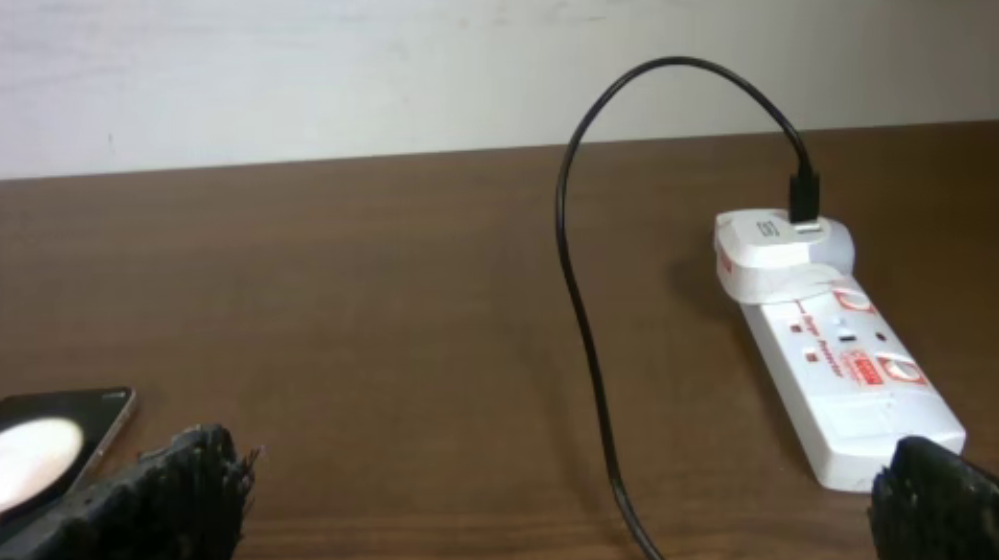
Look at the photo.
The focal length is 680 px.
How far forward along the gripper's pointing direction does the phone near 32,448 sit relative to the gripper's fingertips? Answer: 6.9 inches.
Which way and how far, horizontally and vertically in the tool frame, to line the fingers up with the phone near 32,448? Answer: Left 10.2 inches; down 6.5 inches.
